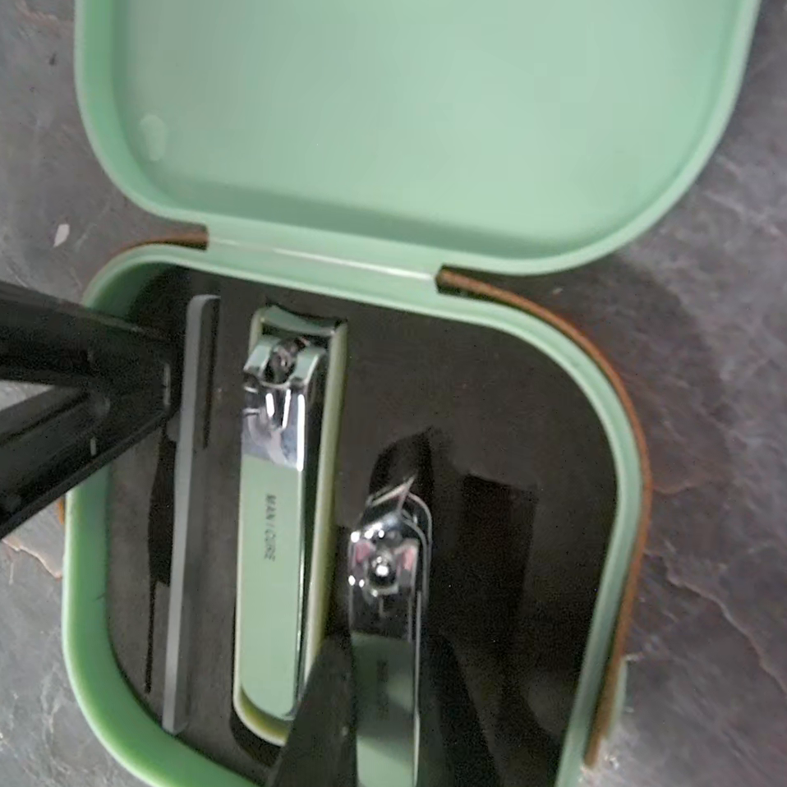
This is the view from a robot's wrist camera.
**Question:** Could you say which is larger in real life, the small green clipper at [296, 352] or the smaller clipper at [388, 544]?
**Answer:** the small green clipper

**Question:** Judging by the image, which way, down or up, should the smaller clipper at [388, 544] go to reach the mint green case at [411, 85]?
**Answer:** up

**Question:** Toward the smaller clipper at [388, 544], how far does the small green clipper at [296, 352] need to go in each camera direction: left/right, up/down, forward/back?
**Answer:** 1.6cm right, then 2.8cm down, then 1.1cm back

